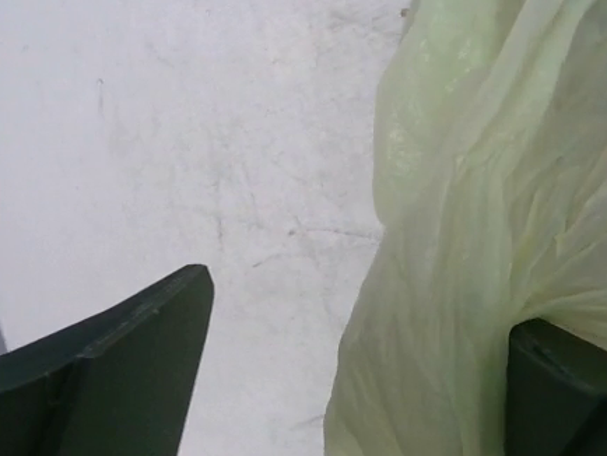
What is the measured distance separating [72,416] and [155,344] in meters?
0.033

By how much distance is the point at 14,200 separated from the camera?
0.409m

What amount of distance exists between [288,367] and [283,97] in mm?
144

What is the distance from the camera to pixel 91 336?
9.8 cm

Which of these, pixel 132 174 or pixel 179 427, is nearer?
pixel 179 427

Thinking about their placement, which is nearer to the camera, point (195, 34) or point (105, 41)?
point (195, 34)

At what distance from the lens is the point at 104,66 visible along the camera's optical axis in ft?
1.110

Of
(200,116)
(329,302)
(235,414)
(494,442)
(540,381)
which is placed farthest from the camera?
(235,414)

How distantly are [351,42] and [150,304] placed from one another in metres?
0.177

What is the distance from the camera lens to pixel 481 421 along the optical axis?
11.6cm

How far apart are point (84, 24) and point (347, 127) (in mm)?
190

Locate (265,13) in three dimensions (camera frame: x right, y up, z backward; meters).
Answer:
(-0.019, 0.107, -0.274)

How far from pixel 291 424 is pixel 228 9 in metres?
0.226

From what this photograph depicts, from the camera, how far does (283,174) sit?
0.931ft

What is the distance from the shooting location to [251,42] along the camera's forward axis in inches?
11.04

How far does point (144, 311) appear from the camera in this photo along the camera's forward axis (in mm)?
112

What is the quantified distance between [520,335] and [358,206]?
17.2 centimetres

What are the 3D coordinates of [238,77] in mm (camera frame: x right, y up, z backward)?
(-33, 78, -288)

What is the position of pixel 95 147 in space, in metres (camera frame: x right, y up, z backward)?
(-0.129, 0.051, -0.354)

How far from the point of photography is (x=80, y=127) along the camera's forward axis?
0.359m

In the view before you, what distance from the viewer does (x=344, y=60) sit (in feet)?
0.837

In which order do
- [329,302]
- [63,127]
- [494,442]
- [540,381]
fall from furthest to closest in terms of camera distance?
1. [63,127]
2. [329,302]
3. [494,442]
4. [540,381]

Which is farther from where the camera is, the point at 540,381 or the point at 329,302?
the point at 329,302
